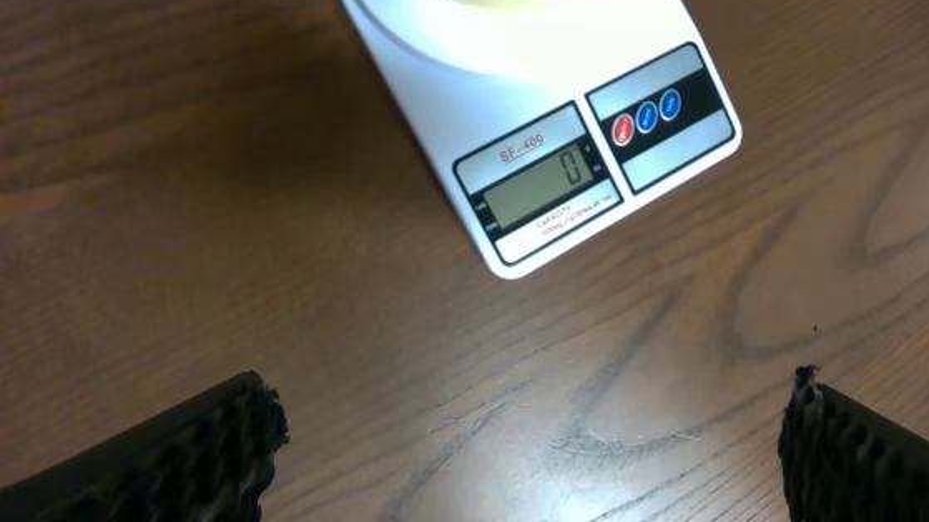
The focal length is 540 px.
[INFO] lateral correction for the scale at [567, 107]: right
[INFO] end effector to the scale axial: 0.186 m
